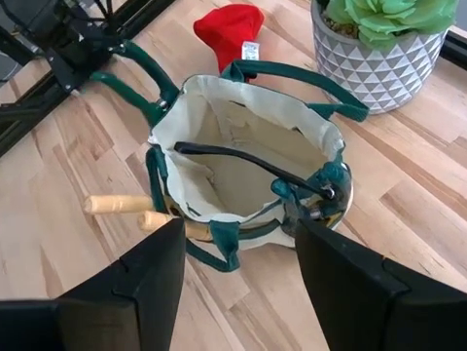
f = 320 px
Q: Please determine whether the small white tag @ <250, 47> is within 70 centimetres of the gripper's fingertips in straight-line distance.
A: Yes
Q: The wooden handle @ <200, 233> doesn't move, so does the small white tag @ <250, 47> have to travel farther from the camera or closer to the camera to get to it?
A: Closer
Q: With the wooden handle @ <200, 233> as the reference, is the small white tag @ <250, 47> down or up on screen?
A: Up
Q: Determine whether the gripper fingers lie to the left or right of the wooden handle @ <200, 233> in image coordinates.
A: Right
